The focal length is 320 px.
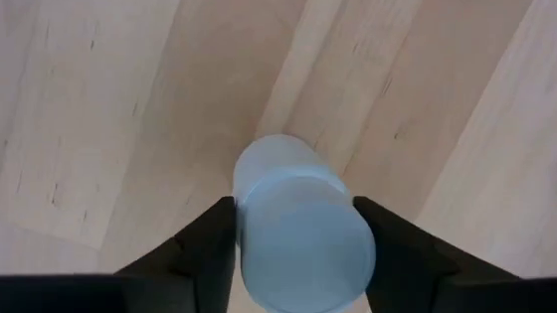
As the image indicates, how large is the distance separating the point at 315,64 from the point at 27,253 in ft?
0.51

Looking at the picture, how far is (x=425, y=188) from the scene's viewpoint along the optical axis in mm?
161

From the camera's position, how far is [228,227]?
0.272 feet

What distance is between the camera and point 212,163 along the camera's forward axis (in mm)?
143

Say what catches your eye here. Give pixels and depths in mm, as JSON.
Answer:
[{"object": "cap", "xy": [246, 224], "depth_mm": 86}, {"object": "white pill bottle", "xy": [303, 241], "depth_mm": 81}]

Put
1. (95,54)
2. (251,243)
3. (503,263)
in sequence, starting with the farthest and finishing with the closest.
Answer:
(503,263), (95,54), (251,243)

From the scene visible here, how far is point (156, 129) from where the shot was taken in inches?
5.37

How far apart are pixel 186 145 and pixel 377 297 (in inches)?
3.77

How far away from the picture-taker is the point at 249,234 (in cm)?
8.3

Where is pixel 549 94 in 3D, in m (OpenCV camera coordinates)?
(0.130, -0.030, 0.158)

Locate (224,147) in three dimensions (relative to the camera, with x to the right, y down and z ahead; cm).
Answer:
(-2.4, -0.4, 14.2)

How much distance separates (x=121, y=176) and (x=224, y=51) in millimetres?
71

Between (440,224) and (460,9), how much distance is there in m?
0.10

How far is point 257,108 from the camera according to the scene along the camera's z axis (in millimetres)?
140

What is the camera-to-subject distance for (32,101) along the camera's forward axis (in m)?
0.13

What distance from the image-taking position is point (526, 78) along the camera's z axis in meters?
0.15

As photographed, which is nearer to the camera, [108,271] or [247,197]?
[247,197]

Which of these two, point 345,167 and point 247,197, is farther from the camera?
point 345,167
